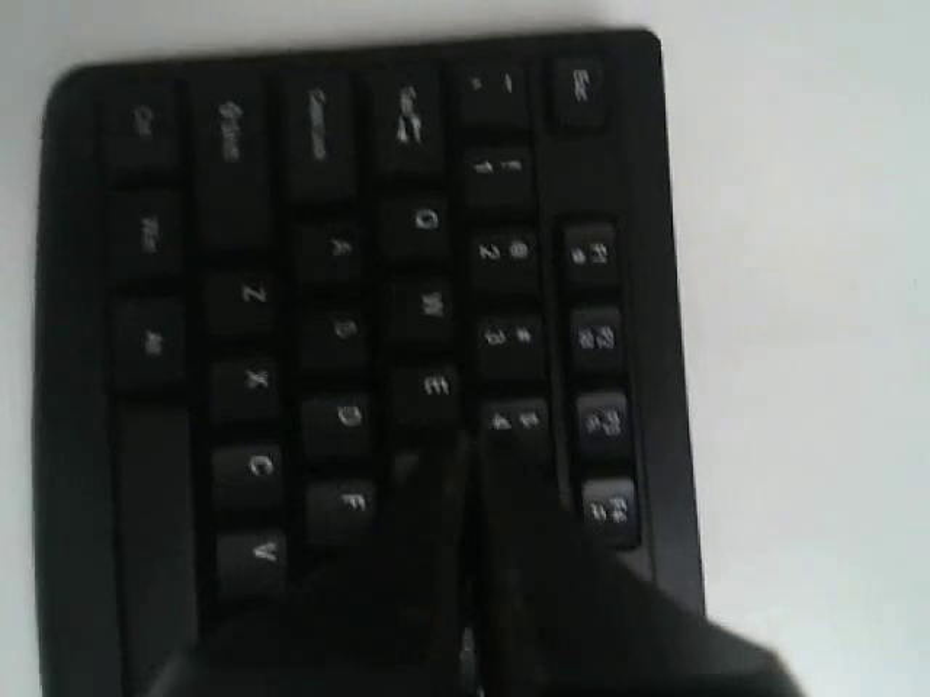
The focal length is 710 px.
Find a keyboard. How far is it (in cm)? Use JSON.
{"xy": [321, 262], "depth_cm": 15.3}
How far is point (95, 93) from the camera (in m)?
0.16
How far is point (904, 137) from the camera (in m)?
0.18
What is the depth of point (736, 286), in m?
0.17
